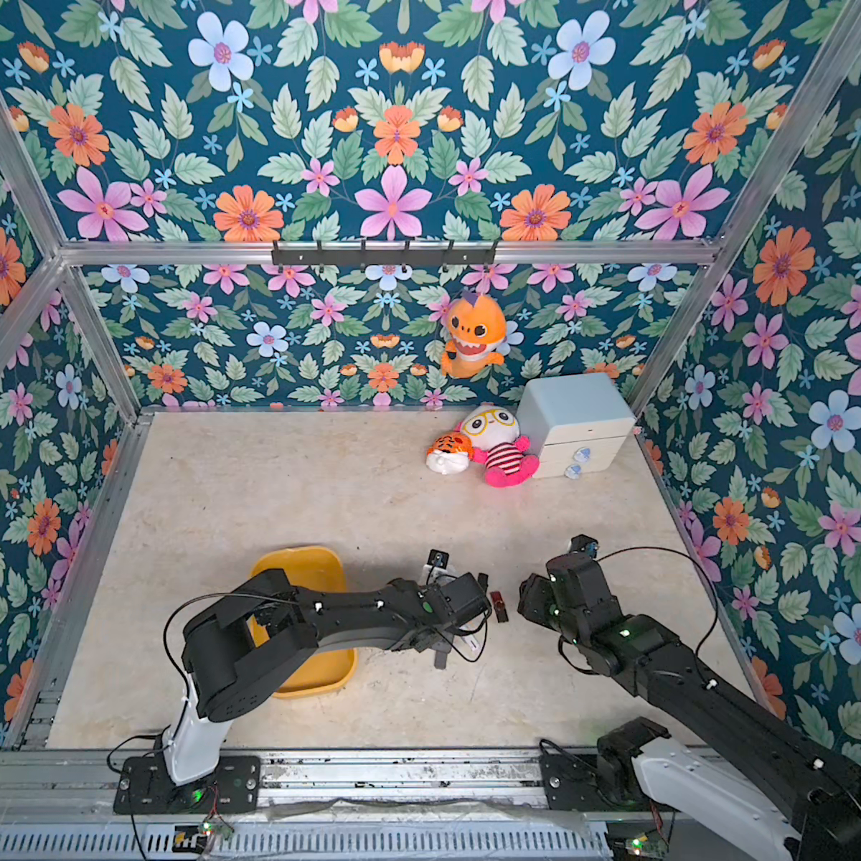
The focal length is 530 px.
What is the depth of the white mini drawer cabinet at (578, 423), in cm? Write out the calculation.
Actual size ≈ 21.0 cm
Edges: (563, 374), (592, 472)
Apparent size = √((592 − 563)² + (472 − 374)²) = 102 px
Depth = focal length × actual size ÷ apparent size = 530 × 21.0 ÷ 102 = 109.1 cm
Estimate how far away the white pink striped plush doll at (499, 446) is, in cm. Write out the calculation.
Actual size ≈ 19.4 cm
Edges: (477, 406), (521, 487)
Apparent size = √((521 − 477)² + (487 − 406)²) = 92 px
Depth = focal length × actual size ÷ apparent size = 530 × 19.4 ÷ 92 = 111.8 cm
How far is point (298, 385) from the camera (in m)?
1.221
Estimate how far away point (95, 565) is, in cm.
101.5
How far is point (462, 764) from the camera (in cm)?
77.6
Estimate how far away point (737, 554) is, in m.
0.946
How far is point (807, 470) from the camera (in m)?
0.801
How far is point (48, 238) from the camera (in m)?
0.919
